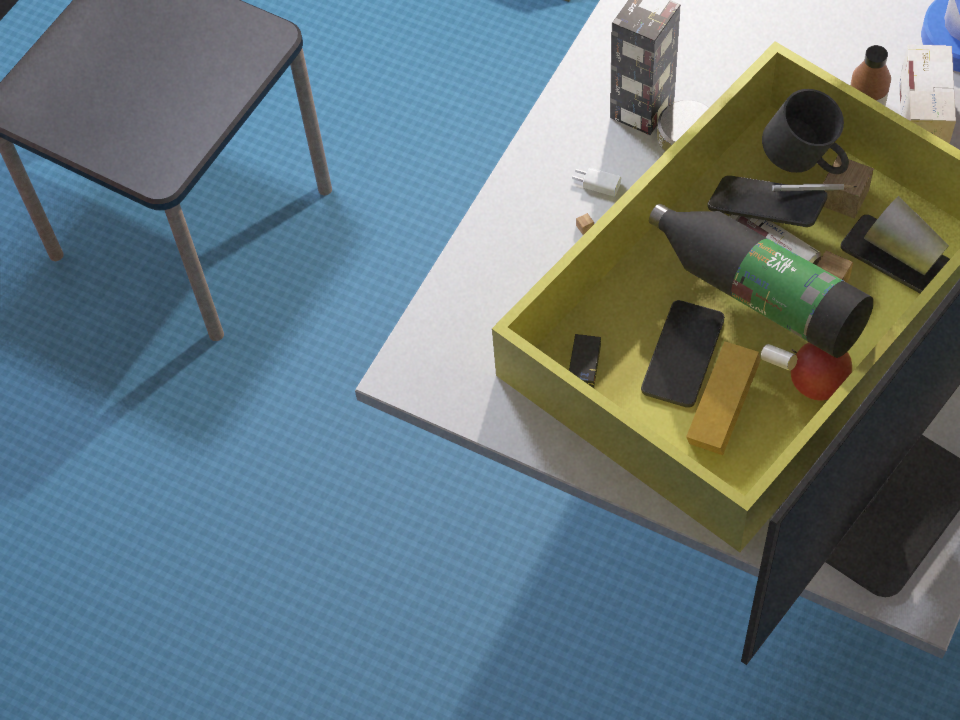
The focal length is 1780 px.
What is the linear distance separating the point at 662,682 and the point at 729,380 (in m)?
0.86

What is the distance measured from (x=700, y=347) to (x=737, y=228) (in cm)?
17.1

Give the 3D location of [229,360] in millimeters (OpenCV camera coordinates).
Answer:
(-468, 1, 3330)

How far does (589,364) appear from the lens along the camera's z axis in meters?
2.33

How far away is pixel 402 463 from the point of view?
3.20 m

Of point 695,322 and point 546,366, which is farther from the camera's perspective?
point 695,322

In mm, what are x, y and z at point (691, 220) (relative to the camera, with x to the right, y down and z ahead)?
(273, -180, 2306)

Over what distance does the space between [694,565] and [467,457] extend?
450 mm

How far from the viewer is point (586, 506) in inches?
123.63

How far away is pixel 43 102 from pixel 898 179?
1474 millimetres

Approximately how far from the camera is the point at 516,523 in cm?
313.1

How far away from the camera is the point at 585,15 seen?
3.71 m

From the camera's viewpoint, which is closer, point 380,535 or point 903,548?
point 903,548

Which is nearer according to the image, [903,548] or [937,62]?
[903,548]

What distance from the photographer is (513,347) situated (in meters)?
2.25

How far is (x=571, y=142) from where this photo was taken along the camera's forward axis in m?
2.55

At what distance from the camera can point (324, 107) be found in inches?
142.57

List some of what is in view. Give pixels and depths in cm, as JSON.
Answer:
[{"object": "block", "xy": [723, 398], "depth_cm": 226.9}, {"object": "bottle", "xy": [767, 277], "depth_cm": 223.8}]
